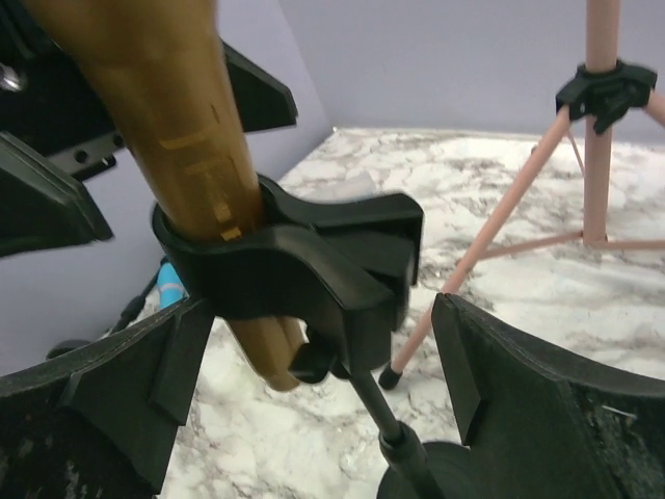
Q1. To push the pink tripod leg at (559, 127) toward the gold microphone at (149, 56), which side of the pink tripod leg at (559, 127) does my hand go on, left or right, from the camera's view?
A1. Right

Q2. Would a gripper nudging the pink tripod leg at (559, 127) straight to the image's closest side edge push it right or left?
A2. Right

Q3. Which would a tape measure from the camera show a smaller reading for, the gold microphone at (149, 56) or the pink tripod leg at (559, 127)?
A3. The gold microphone

